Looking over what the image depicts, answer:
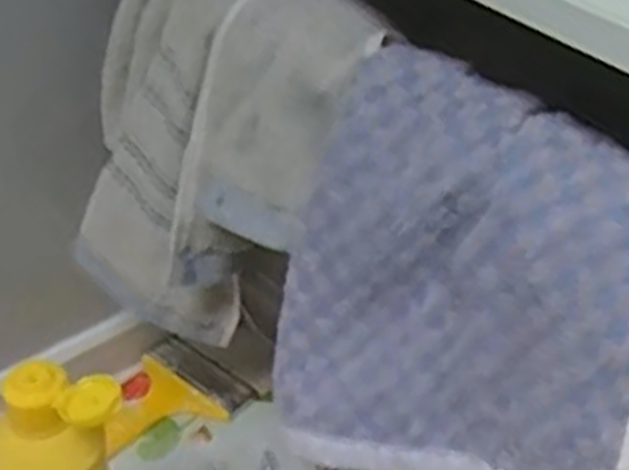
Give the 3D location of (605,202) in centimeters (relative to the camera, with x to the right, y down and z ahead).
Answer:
(10.3, -1.1, 35.9)

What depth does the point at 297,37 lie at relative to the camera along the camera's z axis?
0.443 metres

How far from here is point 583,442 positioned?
364 mm

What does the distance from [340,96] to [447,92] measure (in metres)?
0.050

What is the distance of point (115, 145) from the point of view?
1.850 ft

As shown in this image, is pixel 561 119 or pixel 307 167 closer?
pixel 561 119

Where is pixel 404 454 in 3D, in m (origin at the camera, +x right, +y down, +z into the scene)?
(0.039, 0.097, 0.441)

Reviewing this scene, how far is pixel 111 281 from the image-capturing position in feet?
1.941

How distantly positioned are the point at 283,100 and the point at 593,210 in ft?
0.483

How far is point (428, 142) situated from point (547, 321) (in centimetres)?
8.4

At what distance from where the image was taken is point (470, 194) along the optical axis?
39.1cm

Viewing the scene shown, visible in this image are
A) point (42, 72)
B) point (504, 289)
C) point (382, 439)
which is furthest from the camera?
point (42, 72)

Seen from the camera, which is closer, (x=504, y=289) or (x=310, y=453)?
(x=504, y=289)

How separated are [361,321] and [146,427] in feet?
1.015

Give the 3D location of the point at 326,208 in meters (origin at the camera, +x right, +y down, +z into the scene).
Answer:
(0.005, -0.011, 0.432)

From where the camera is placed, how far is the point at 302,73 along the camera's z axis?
1.423 feet

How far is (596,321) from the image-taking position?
0.353 m

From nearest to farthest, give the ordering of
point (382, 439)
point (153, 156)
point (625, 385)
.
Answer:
point (625, 385)
point (382, 439)
point (153, 156)

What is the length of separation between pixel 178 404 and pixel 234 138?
29.8 centimetres

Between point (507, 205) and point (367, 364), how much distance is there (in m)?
0.103

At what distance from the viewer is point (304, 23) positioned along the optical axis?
446 millimetres

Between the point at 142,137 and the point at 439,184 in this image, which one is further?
the point at 142,137

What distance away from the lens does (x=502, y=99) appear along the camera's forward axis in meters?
0.400
